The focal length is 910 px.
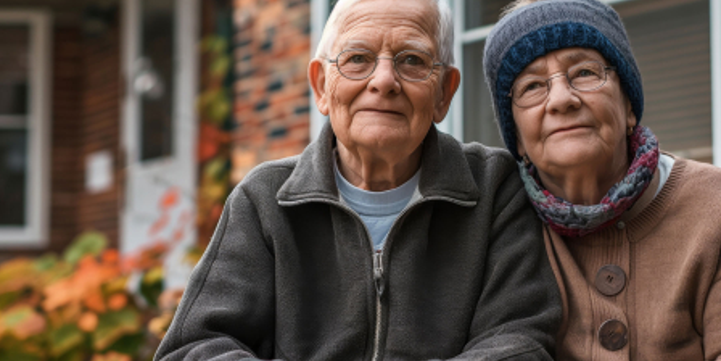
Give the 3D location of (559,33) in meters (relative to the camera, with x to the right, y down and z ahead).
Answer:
(0.43, -0.32, 1.99)

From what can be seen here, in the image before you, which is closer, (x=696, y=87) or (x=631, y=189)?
(x=631, y=189)

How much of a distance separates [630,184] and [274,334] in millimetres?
852

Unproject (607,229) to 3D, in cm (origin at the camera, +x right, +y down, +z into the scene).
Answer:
(55, 11, 205)

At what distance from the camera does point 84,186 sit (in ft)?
27.3

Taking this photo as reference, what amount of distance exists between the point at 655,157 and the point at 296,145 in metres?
2.31

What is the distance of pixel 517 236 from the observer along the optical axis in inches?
81.2

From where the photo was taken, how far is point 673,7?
3.23 metres

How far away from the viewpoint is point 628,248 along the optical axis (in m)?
2.01

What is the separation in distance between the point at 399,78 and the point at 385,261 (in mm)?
415

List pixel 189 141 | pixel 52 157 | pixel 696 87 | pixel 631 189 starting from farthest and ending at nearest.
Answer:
pixel 52 157 > pixel 189 141 > pixel 696 87 > pixel 631 189

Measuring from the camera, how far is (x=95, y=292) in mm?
3752

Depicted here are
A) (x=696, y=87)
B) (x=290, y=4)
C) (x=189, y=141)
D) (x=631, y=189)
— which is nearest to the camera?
(x=631, y=189)

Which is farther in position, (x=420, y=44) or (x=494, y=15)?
(x=494, y=15)

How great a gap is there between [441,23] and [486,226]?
486 millimetres

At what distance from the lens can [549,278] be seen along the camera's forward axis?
2.01 metres

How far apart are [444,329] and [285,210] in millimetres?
452

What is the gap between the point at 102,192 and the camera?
26.1ft

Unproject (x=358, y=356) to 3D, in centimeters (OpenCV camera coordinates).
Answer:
(-1, 39, 202)

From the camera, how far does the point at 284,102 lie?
13.8 feet

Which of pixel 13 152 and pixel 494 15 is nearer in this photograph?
pixel 494 15

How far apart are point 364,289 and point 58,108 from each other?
708 centimetres

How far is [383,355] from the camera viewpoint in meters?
2.01
